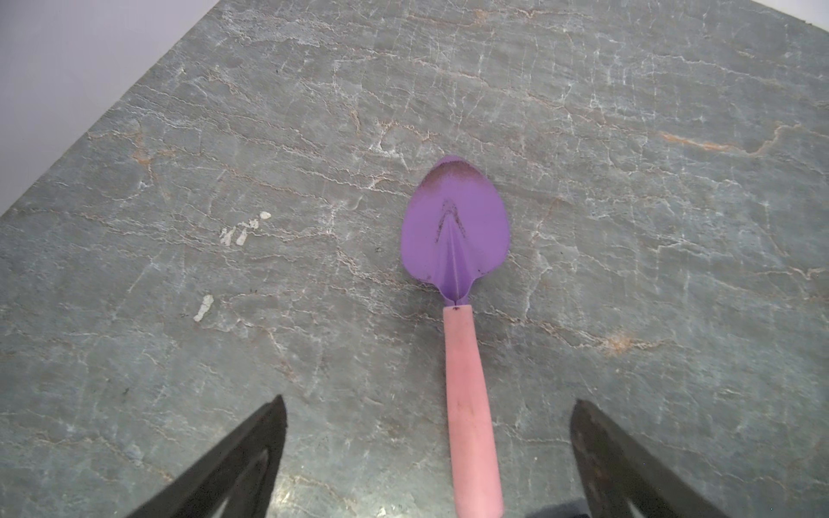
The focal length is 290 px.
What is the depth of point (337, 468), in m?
0.17
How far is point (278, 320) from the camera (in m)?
0.19
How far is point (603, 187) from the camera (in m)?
0.22
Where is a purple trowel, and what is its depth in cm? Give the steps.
Position in the image: (456, 225)
Edges: (450, 452), (457, 156)
Span in the image = sqrt((457 - 450)^2 + (452 - 156)^2) = 296 px
Real span ≈ 17.9 cm
Distance = focal length * real span / span in the image = 290 * 17.9 / 296 = 17.5 cm
